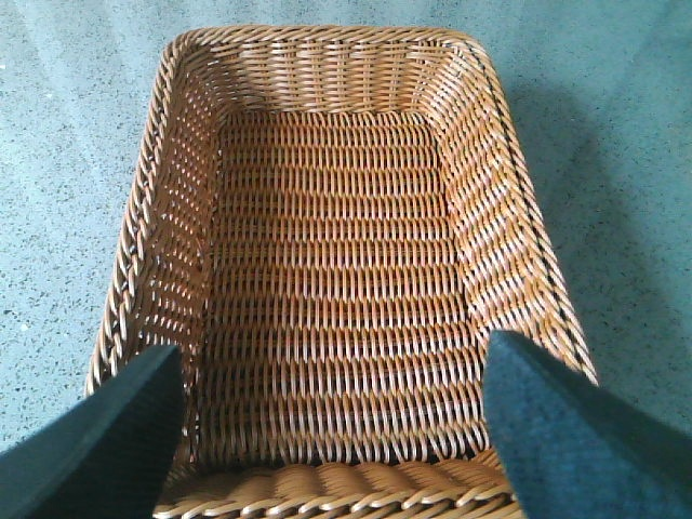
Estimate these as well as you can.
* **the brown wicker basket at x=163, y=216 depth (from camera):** 32 cm
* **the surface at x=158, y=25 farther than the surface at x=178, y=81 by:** 13 cm
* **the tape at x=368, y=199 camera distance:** Tape not found
